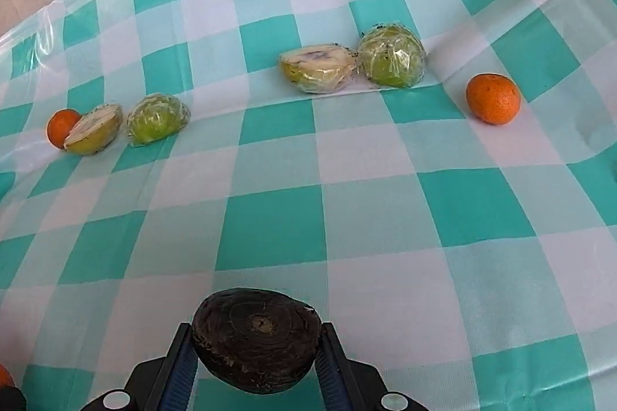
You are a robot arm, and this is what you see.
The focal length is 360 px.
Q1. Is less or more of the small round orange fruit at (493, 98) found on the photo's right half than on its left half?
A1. more

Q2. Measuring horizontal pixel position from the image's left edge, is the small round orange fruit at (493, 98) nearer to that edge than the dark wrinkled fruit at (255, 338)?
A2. no

